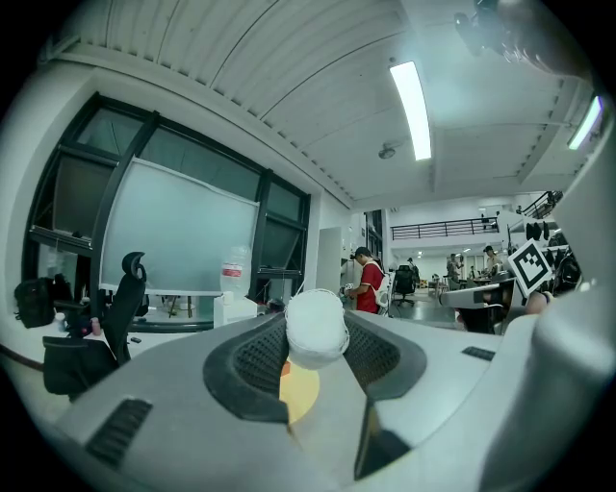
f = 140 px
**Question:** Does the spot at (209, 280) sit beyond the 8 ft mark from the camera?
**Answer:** no

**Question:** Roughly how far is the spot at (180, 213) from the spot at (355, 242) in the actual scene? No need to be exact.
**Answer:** 8 ft

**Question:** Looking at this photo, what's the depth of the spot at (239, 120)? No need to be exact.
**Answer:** 4 ft

